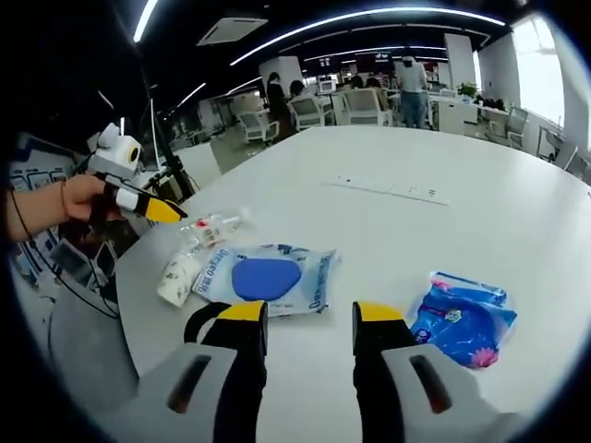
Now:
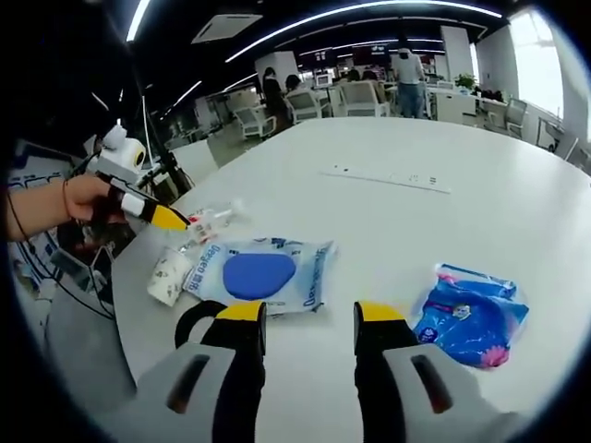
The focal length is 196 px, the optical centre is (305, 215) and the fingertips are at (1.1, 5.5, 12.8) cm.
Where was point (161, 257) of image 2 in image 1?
[170, 260]
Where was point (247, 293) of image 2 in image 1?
[255, 296]
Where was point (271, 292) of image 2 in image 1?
[277, 295]
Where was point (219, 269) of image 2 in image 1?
[228, 273]
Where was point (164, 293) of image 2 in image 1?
[174, 295]
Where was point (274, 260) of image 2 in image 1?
[281, 265]
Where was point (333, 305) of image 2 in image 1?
[336, 306]
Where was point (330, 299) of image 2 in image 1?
[334, 301]
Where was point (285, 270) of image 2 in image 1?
[291, 275]
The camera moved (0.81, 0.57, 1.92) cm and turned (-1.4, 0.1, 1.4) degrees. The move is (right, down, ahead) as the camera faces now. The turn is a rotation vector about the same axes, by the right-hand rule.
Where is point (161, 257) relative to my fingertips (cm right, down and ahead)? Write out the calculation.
Match in image 1: (170, 260)
Lens distortion: too large to triangulate
Estimated depth ~ 23.4 cm
Right of the camera ~ -22.1 cm
Down from the camera ~ 6.5 cm
Offset = (right, down, depth) - fingertips = (-22.1, 6.5, 23.4) - (1.1, 5.5, 12.8) = (-23.2, 1.0, 10.6) cm
Between the fingers? no
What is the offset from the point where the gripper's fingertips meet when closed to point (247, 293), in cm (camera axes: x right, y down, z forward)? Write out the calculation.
Match in image 1: (255, 296)
Lens distortion: too large to triangulate
Estimated depth ~ 21.7 cm
Right of the camera ~ -7.1 cm
Down from the camera ~ 9.6 cm
Offset = (right, down, depth) - fingertips = (-7.1, 9.6, 21.7) - (1.1, 5.5, 12.8) = (-8.2, 4.1, 8.9) cm
Between the fingers? no
